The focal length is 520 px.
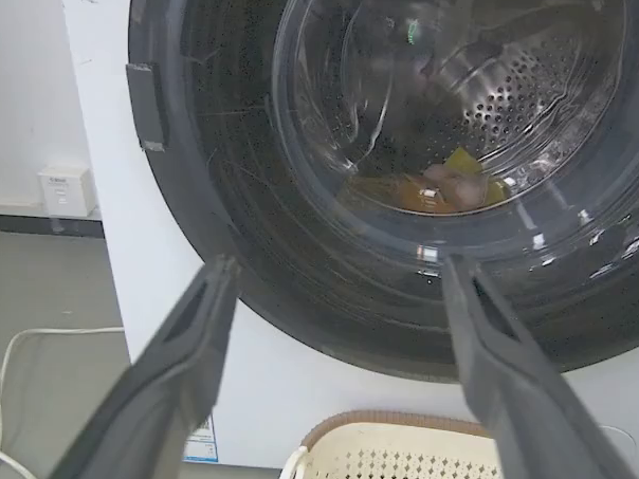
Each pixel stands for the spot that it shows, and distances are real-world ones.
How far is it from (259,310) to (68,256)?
2.605ft

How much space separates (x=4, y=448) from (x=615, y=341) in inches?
29.13

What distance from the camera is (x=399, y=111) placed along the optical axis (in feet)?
1.432

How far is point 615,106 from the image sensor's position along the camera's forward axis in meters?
0.398

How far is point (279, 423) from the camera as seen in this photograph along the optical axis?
0.579 meters

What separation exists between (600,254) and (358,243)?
7.92 inches

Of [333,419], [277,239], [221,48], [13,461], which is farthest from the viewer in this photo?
[13,461]

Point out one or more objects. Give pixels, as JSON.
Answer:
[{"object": "glass", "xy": [476, 84]}]

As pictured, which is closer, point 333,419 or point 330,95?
point 330,95

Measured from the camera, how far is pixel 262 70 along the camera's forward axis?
1.302 feet

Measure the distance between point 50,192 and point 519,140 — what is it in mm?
992

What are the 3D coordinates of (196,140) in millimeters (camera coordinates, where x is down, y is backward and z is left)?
(-75, -396, 93)

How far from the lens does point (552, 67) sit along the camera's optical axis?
40.1 centimetres

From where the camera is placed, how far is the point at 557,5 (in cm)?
37.4

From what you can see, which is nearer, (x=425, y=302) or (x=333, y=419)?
(x=425, y=302)

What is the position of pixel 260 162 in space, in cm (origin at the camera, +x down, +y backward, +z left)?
(-6.1, -41.9, 4.7)

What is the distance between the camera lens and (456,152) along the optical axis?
0.448 metres

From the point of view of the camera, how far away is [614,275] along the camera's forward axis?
0.405 metres
